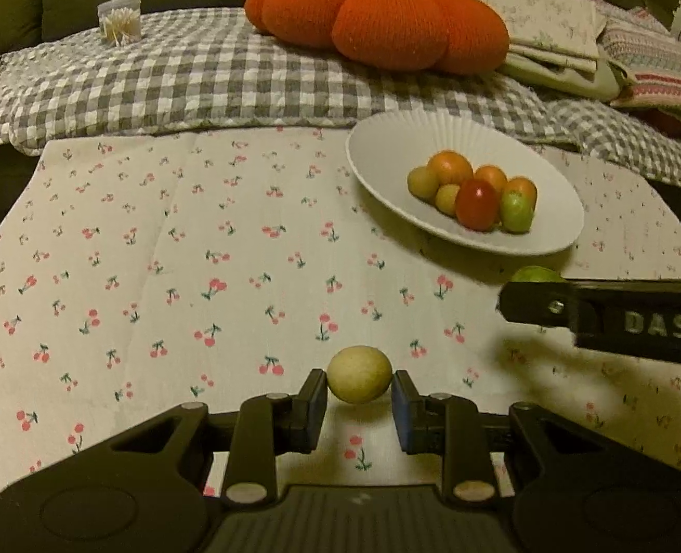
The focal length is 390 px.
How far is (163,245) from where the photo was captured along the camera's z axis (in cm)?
26.2

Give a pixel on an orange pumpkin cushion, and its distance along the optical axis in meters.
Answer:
[381, 17], 0.344 meters

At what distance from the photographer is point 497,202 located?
269 mm

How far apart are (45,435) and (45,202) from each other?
233 mm

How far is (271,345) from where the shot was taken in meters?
0.22

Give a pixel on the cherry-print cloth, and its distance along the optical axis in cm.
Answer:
(183, 261), 25.4 cm

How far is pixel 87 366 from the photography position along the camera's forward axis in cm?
19.0

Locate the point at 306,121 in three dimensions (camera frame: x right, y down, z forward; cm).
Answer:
(-3.6, -16.2, 38.2)

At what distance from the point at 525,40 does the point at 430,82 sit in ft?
0.95

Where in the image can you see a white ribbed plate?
(417,131)

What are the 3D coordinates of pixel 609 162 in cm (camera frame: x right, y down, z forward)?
(37.7, -16.6, 43.5)

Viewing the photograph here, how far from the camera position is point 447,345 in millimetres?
228

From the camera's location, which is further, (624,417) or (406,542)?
(624,417)

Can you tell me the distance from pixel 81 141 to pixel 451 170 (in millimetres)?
380

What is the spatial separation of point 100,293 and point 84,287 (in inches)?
0.67

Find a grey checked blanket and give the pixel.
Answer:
(183, 79)

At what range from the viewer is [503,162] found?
1.169 feet

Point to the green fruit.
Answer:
(537, 274)

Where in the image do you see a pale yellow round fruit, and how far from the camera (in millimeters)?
[360,374], 147 millimeters

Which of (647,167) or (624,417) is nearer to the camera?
(624,417)

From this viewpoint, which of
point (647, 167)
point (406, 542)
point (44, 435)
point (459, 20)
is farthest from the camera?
point (647, 167)

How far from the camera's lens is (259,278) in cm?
25.1

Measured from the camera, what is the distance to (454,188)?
0.30 meters
